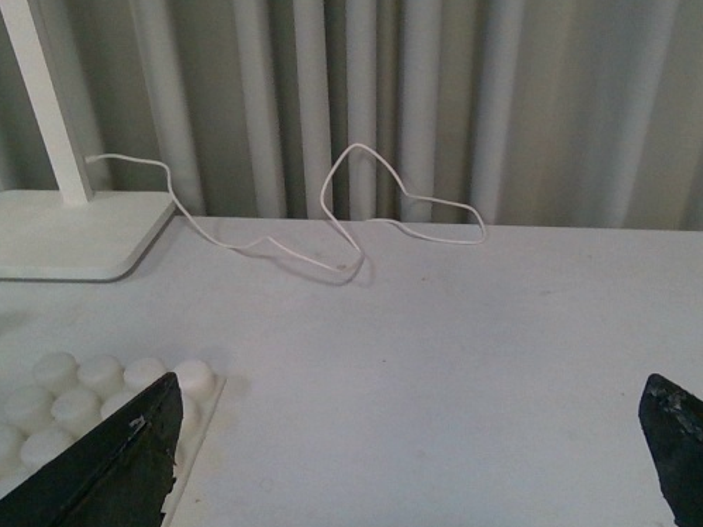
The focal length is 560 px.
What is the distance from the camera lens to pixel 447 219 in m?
0.62

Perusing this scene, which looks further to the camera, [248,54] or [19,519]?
[248,54]

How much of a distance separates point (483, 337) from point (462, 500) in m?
0.15

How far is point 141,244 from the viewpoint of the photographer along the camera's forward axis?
1.734 ft

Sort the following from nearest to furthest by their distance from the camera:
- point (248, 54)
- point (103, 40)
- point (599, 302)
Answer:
point (599, 302), point (248, 54), point (103, 40)

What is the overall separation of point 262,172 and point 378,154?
12.9 cm

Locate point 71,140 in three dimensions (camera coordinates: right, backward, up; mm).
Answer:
(-284, -565, 125)

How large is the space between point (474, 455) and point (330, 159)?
0.35 meters

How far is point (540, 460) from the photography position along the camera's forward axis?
1.085ft

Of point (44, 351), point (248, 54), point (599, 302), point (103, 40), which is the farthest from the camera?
point (103, 40)

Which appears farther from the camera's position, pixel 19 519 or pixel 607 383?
pixel 607 383

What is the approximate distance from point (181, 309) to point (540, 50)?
41.0cm

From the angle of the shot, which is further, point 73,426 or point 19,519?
point 73,426

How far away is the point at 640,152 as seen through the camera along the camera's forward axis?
549 millimetres

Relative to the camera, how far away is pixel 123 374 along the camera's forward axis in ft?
1.22

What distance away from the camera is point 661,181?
1.947 feet

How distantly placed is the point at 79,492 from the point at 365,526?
0.840ft

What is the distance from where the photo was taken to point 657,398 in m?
0.09

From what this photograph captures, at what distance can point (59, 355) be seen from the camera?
1.240 feet

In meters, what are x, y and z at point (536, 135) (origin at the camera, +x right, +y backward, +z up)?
(0.193, -0.583, 0.133)

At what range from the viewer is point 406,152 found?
1.874 feet

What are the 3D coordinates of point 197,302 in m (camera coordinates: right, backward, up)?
(-0.130, -0.474, -0.033)

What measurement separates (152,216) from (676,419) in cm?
55.4
